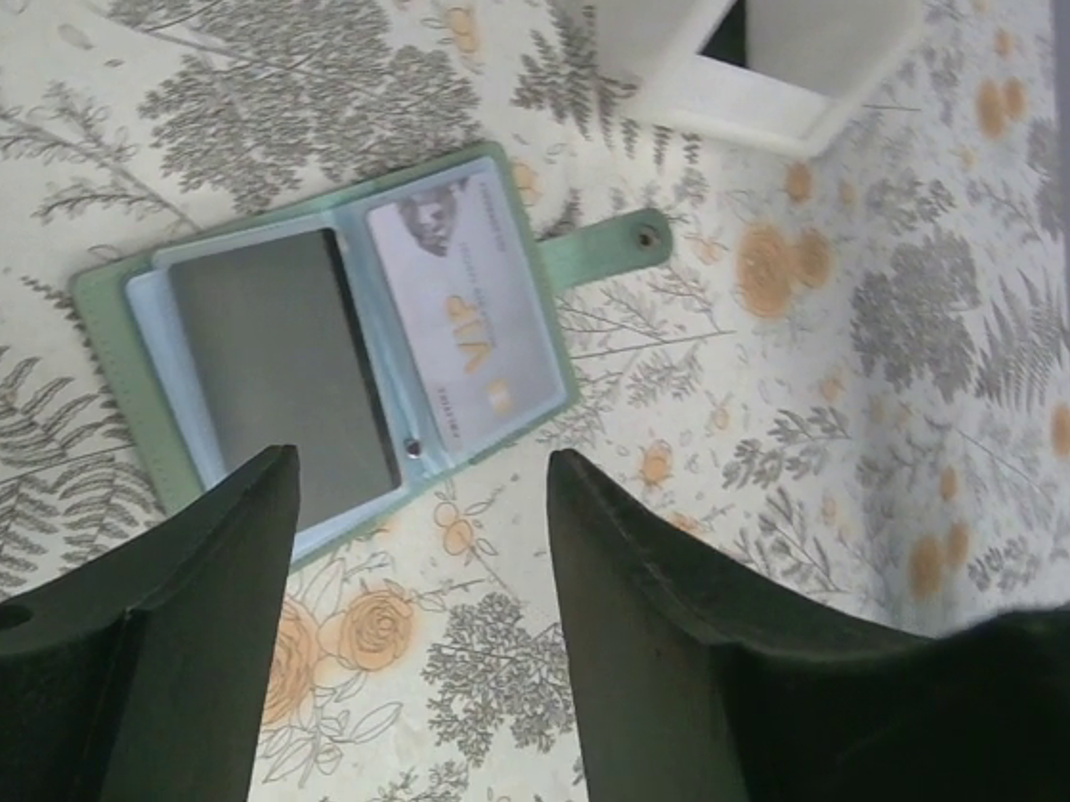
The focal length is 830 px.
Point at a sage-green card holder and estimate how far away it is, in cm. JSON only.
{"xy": [339, 329], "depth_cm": 25.2}
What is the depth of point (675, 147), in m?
0.359
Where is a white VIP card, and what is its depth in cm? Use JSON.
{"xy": [446, 233], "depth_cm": 27.6}
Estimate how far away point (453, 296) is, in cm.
27.8
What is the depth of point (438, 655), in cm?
28.3
